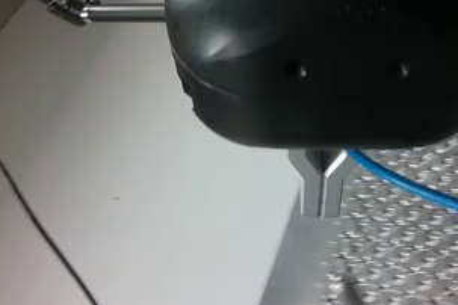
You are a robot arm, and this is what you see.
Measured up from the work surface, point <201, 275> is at 0 cm.
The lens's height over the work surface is 38 cm.
